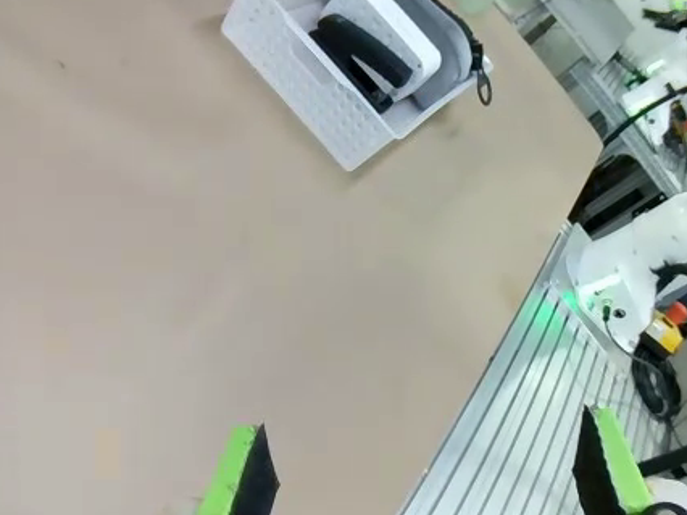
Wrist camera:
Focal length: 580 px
The spot at column 116, row 139 appears at a camera distance of 42 centimetres.
The range from the camera to the box seen at column 383, row 21 is 59 centimetres.
The z-distance from the camera to the spot at column 247, row 147 is 49 centimetres.
From the basket seen at column 295, row 57 to the box seen at column 383, row 21 it is 14 centimetres.
The basket seen at column 295, row 57 sits 51 centimetres from the camera.
